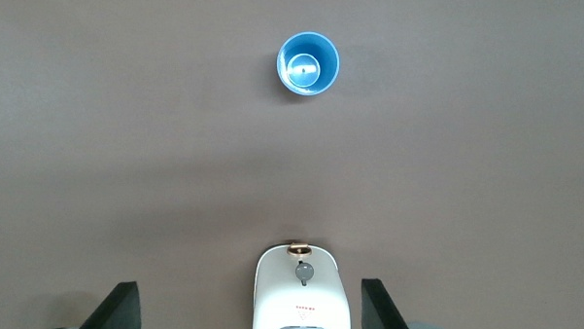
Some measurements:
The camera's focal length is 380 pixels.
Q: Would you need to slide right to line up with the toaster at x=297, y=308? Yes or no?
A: Yes.
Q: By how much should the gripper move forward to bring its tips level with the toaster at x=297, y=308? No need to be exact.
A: 31 cm.
